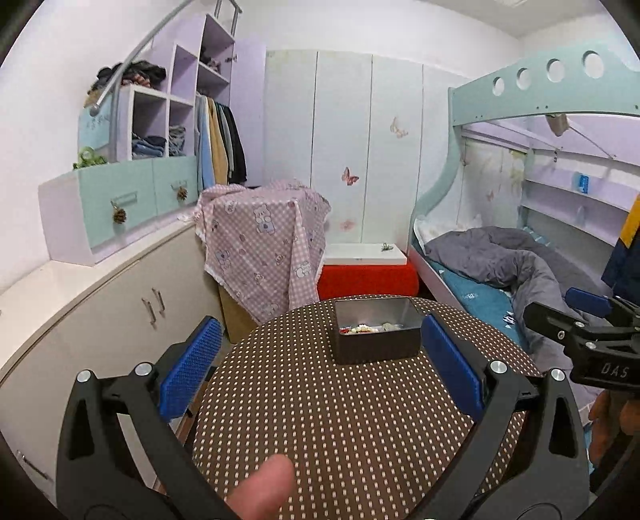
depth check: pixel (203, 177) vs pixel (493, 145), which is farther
pixel (493, 145)

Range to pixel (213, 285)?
115.9 cm

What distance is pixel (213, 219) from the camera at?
103.5 cm

